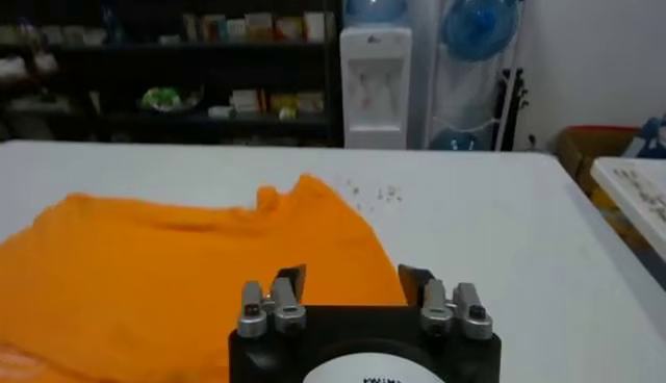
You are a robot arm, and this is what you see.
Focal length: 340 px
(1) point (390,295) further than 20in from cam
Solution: No.
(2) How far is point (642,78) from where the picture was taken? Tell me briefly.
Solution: Estimated at 64.3in.
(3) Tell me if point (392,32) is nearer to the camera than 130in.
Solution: Yes.
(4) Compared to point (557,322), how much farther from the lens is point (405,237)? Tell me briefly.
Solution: By about 4.5in.
